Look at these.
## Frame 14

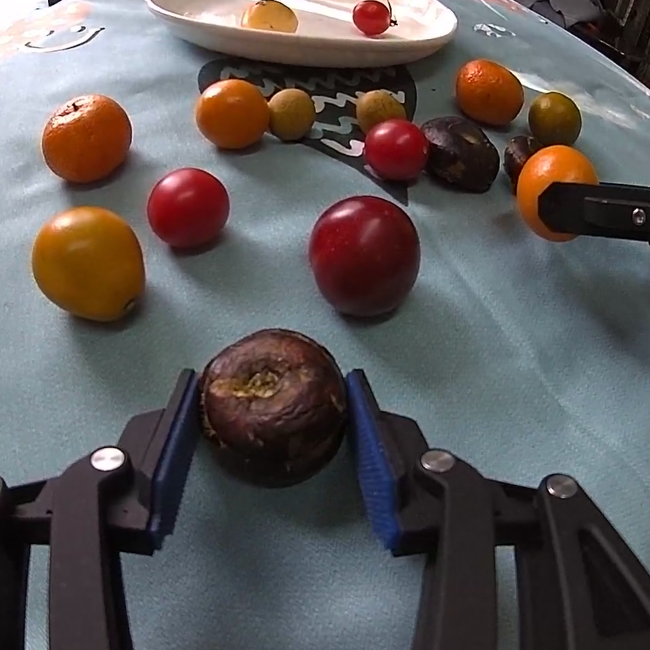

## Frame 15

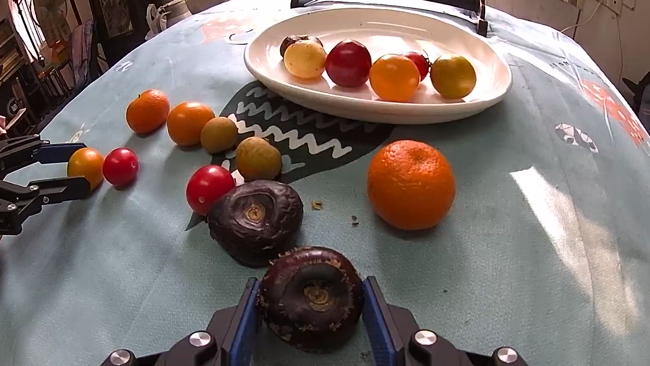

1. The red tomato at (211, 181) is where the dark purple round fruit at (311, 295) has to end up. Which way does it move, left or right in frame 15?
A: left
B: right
A
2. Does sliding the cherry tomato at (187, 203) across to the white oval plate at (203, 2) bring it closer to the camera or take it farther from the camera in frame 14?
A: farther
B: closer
A
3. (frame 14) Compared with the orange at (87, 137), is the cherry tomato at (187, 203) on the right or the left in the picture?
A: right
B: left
A
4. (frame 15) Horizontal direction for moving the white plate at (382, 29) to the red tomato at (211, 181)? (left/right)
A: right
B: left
B
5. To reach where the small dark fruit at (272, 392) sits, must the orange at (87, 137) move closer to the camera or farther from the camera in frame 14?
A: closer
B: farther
A
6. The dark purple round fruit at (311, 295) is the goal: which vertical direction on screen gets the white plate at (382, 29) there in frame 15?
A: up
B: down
B
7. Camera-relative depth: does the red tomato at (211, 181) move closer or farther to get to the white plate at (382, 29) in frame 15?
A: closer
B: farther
B
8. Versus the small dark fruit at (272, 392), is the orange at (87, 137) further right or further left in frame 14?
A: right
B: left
B
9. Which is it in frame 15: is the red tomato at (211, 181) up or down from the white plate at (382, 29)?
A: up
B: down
B
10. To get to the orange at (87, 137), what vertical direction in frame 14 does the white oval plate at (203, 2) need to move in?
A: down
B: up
A
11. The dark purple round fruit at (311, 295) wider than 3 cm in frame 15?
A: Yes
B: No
A
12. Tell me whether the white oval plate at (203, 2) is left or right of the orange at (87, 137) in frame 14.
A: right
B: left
A
